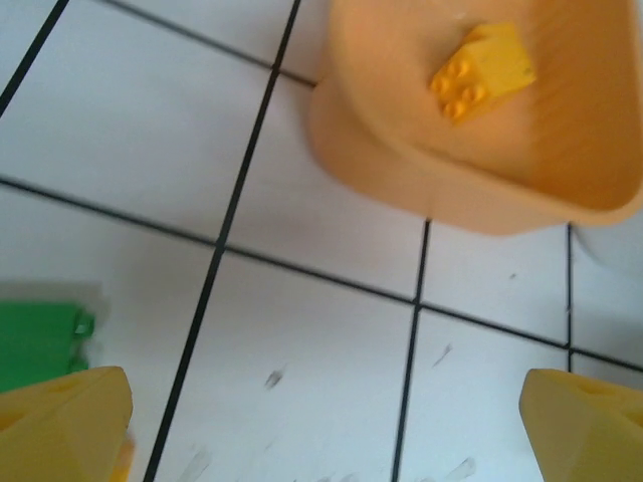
> If a sideways scanning beam hits the green brick at column 40, row 346 after the yellow brick at column 482, row 70, is it travelling toward the left or right?
Left.
> If the image were rotated 90 degrees clockwise, would the yellow brick at column 482, row 70 be below or above the green brick at column 40, row 346?
Below.
> Which of the yellow brick at column 482, row 70 or the green brick at column 40, row 346 would a ball rolled straight from the camera at constant speed hit first, if aimed at each in turn?
The green brick.
> If a grayscale depth render shows close things white and distant things black, which would be whiter, the green brick at column 40, row 346 or the yellow brick at column 482, row 70?
The green brick.
